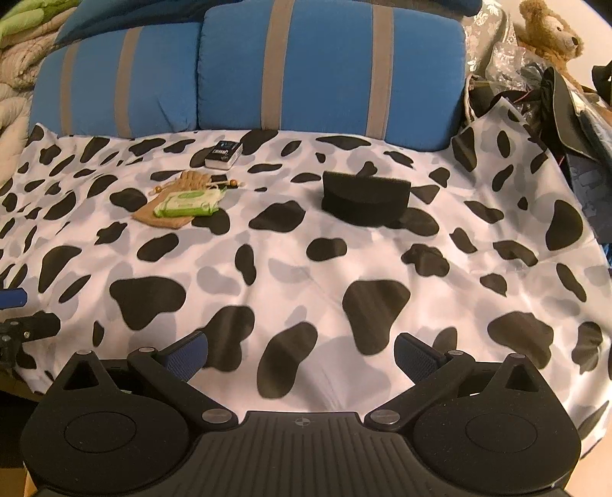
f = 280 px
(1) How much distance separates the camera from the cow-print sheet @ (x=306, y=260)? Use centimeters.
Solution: Maybe 33.9 centimeters.
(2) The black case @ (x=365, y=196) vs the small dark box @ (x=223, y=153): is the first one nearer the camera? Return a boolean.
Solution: true
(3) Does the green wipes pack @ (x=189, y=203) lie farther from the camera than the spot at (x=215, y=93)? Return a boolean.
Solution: false
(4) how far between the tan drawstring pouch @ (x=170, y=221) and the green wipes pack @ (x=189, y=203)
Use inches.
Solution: My estimate is 1.5 inches.
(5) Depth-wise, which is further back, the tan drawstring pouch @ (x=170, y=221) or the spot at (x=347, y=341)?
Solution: The tan drawstring pouch @ (x=170, y=221) lies farther out.
